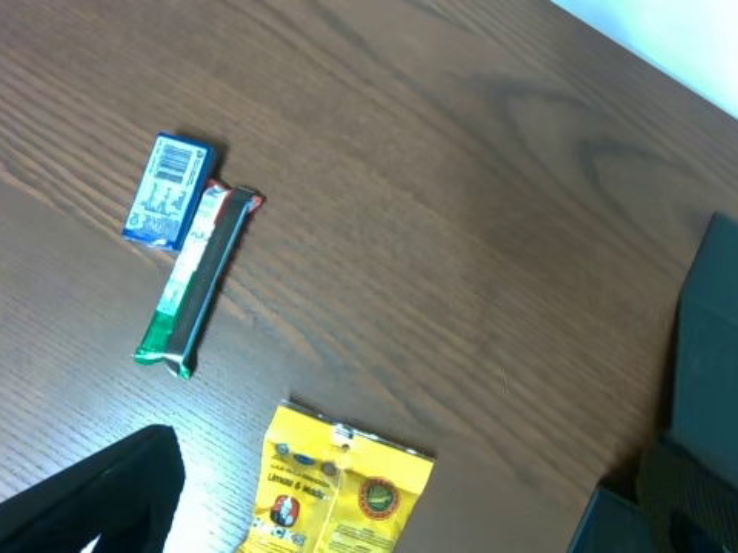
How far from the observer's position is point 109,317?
36.1cm

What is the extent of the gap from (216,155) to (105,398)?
18.4 cm

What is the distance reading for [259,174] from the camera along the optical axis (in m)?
0.378

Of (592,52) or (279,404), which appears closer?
(279,404)

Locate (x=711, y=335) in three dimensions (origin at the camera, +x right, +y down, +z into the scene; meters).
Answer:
(0.264, 0.046, 0.363)

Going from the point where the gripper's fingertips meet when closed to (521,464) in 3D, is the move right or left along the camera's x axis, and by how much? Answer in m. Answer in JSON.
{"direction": "right", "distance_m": 0.106}

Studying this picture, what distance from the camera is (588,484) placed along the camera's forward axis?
359mm

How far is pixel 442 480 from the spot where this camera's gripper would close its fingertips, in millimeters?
288

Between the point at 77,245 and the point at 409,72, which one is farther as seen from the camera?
the point at 409,72

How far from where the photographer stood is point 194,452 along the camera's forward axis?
0.352 meters

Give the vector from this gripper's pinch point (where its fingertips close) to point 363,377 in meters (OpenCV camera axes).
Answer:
(-0.010, 0.039, 0.268)

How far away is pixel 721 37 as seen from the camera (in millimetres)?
363

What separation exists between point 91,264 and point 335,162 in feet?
0.616

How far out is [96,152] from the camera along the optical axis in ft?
1.230

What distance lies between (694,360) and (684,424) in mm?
55

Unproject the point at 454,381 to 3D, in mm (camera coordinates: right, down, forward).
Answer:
(63, 78, 365)

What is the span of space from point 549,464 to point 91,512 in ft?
1.152

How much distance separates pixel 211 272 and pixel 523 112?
10.59 inches

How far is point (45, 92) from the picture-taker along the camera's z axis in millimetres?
379

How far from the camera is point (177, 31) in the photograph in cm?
38.9

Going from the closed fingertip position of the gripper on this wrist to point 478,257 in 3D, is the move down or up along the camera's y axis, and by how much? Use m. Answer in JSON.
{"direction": "up", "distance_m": 0.048}

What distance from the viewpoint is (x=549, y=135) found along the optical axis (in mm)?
392

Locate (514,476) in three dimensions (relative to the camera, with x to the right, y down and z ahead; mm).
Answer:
(107, 147, 358)

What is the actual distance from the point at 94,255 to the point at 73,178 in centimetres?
5.8
